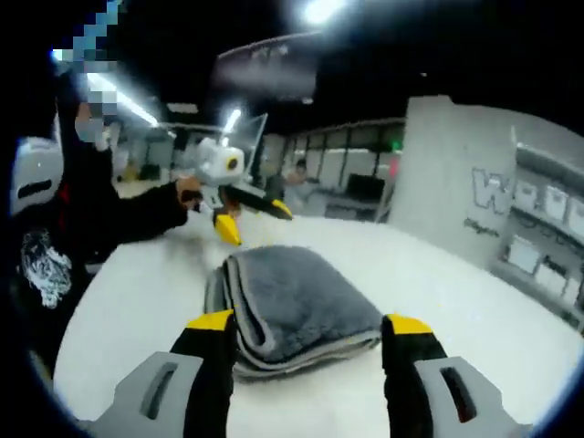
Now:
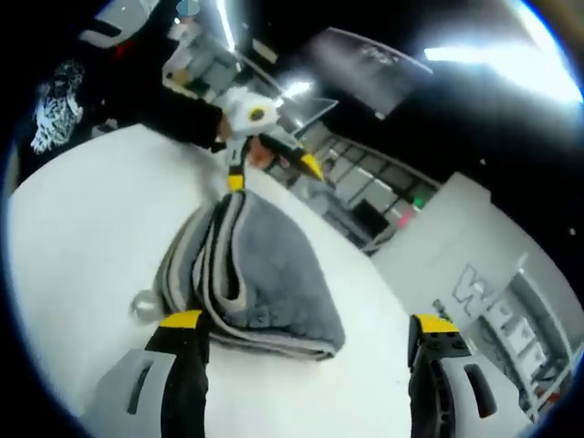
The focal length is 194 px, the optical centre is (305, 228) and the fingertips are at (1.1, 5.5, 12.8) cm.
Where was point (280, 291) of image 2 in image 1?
[303, 314]
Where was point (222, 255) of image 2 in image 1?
[242, 311]
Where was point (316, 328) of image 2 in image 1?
[349, 325]
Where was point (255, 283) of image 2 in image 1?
[278, 320]
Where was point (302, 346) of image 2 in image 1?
[346, 344]
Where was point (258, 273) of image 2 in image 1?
[277, 310]
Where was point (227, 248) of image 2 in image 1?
[244, 304]
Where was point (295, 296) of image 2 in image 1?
[318, 309]
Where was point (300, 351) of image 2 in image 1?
[349, 349]
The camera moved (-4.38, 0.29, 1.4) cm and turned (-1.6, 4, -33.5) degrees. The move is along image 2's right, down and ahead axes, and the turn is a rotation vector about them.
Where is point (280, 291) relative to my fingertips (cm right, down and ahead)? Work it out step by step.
Match in image 1: (303, 314)
Lens distortion: too large to triangulate
Depth by eye ≈ 15.5 cm
Right of the camera ≈ -2.1 cm
Down from the camera ≈ 5.3 cm
Offset = (right, down, depth) − fingertips = (-2.1, 5.3, 15.5) − (1.1, 5.5, 12.8) = (-3.2, -0.2, 2.7) cm
Would closing now pinch that exact spot? no
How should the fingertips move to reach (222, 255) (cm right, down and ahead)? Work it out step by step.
Match in image 1: (242, 311)
Lens distortion: too large to triangulate
Depth by eye ≈ 14.7 cm
Right of the camera ≈ -6.8 cm
Down from the camera ≈ 2.2 cm
Offset = (right, down, depth) − fingertips = (-6.8, 2.2, 14.7) − (1.1, 5.5, 12.8) = (-7.9, -3.3, 1.9) cm
Would closing now pinch that exact spot? no
